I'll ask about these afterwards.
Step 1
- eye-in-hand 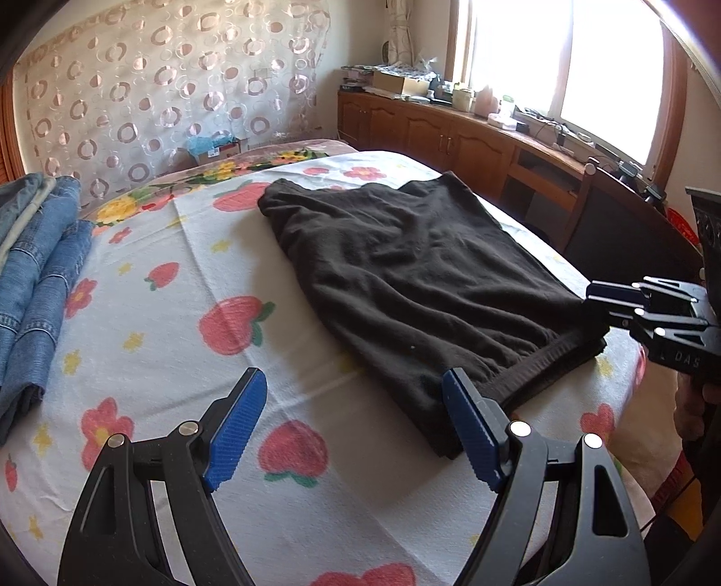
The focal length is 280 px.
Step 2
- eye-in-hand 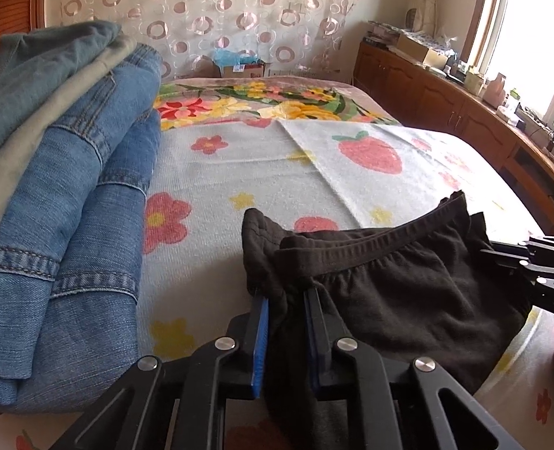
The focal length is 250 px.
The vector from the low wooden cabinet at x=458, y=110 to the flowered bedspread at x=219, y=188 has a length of 146.7 centimetres.
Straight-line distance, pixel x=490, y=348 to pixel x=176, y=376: 17.2 centimetres.
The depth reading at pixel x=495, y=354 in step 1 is 14.4 centimetres.
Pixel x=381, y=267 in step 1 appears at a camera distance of 19.9 centimetres.
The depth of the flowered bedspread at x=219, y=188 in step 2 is 19.2 centimetres.
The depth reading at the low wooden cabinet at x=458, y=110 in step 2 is 104.2 centimetres.
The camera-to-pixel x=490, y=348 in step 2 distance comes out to 10.4 centimetres.
